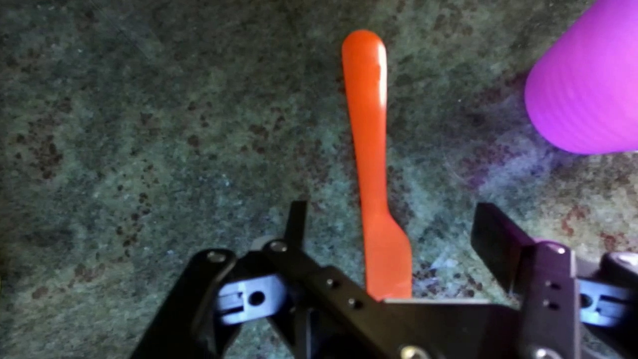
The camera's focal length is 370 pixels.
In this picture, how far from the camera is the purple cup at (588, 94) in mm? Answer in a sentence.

It's about 141 millimetres away.

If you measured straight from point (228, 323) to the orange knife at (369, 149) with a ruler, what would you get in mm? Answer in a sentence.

It's about 101 millimetres.

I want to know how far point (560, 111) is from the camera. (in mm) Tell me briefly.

Close to 161 millimetres.

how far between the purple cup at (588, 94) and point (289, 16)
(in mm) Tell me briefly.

About 140 millimetres, straight-line.

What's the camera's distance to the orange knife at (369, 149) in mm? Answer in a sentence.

It's 177 millimetres away.

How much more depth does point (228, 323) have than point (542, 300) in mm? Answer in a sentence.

It's 26 millimetres deeper.

